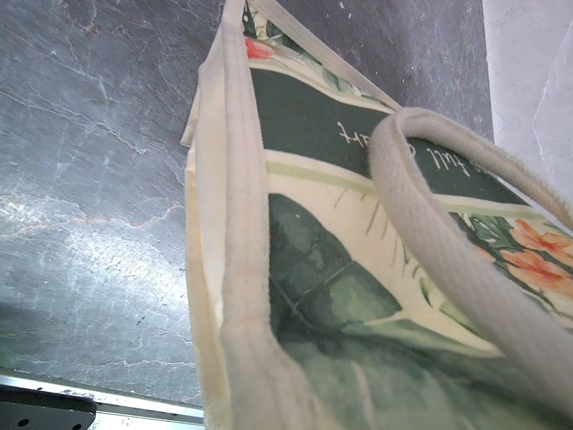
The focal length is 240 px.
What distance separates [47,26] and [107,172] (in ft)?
0.298

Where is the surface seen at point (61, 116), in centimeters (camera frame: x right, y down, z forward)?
(-15.6, -6.4, 17.2)

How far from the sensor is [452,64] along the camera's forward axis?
0.375 metres

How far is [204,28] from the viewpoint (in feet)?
0.648

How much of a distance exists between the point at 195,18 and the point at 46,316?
0.253m

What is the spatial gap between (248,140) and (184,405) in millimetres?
335

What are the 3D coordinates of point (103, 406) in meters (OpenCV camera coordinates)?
(-0.178, 0.175, 0.247)

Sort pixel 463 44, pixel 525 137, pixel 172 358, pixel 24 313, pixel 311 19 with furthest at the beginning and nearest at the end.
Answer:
pixel 525 137 → pixel 463 44 → pixel 172 358 → pixel 311 19 → pixel 24 313

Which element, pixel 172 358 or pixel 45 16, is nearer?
pixel 45 16

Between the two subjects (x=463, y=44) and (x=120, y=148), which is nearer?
(x=120, y=148)

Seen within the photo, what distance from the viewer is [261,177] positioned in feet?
0.263

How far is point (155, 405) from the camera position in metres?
0.275

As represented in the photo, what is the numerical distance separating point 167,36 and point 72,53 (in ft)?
0.207

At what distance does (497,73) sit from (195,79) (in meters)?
0.587

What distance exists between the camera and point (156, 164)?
209mm

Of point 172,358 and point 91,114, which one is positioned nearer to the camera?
point 91,114

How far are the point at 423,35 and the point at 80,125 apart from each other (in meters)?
0.411

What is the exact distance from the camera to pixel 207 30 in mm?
199

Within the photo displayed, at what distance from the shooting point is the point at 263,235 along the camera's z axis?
7.2cm

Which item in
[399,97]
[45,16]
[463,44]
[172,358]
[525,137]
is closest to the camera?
[45,16]

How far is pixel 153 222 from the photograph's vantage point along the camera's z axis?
22.1 centimetres

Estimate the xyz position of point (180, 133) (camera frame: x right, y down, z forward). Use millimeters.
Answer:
(-92, -67, 211)

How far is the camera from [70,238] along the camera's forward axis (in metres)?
0.195
